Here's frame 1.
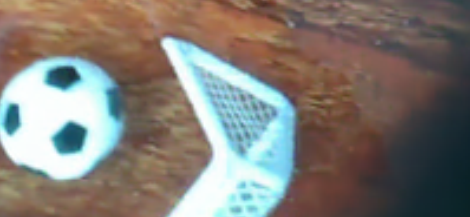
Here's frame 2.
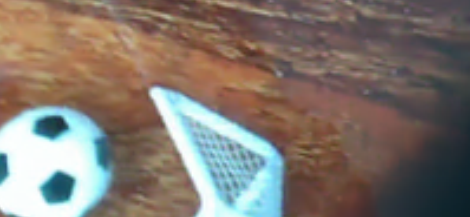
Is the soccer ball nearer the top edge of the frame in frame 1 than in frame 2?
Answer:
Yes
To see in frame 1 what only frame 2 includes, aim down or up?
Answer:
Up
